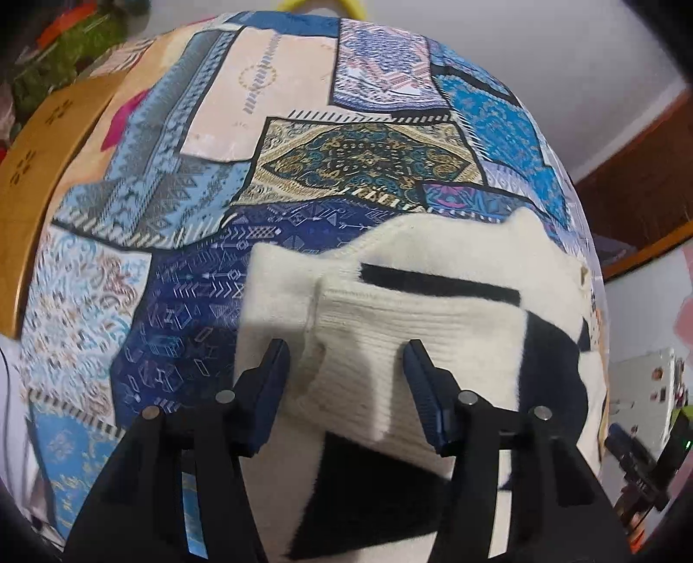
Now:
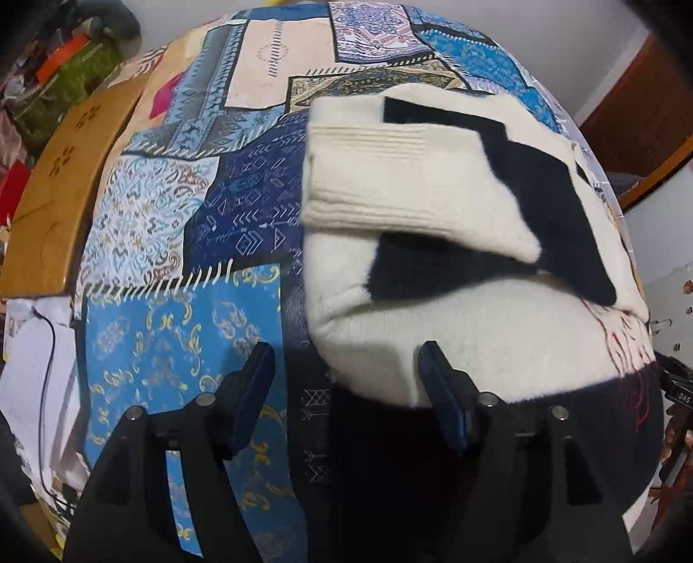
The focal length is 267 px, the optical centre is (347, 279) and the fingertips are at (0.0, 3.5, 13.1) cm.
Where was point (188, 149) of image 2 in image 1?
[122, 228]
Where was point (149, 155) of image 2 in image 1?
[78, 232]
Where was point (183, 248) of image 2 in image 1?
[112, 396]
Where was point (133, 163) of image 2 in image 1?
[60, 243]
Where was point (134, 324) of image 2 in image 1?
[79, 444]
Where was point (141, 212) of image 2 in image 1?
[69, 321]
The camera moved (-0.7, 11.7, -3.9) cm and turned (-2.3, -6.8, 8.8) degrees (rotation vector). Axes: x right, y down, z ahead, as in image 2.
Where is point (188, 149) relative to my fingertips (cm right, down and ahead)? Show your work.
Same point in image 1: (122, 228)
Lens distortion: too large to triangulate
Depth ≈ 22.3 cm
Right of the camera ≈ -17.0 cm
Down from the camera ≈ -13.9 cm
Offset = (right, down, depth) - fingertips = (-17.0, -13.9, 22.3) - (0.0, 3.5, 13.1) = (-17.0, -17.4, 9.2) cm
Between the fingers? no
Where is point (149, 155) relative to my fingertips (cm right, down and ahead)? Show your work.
Same point in image 1: (78, 232)
Lens distortion: too large to triangulate
Depth ≈ 19.6 cm
Right of the camera ≈ -20.4 cm
Down from the camera ≈ -12.8 cm
Offset = (right, down, depth) - fingertips = (-20.4, -12.8, 19.6) - (0.0, 3.5, 13.1) = (-20.4, -16.3, 6.5) cm
Between the fingers? no
